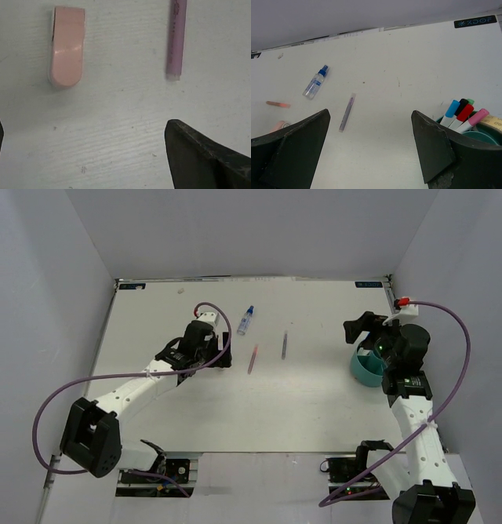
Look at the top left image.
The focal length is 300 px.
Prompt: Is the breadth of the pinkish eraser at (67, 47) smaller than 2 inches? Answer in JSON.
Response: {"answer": true}

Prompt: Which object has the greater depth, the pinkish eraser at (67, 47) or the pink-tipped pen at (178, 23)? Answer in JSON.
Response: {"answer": "pink-tipped pen"}

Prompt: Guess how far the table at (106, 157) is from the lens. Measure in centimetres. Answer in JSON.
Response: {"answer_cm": 26.9}

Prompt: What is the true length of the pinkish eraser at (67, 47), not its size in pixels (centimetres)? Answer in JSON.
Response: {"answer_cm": 6.3}

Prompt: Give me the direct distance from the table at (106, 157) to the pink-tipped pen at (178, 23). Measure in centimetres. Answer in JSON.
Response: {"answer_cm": 13.4}

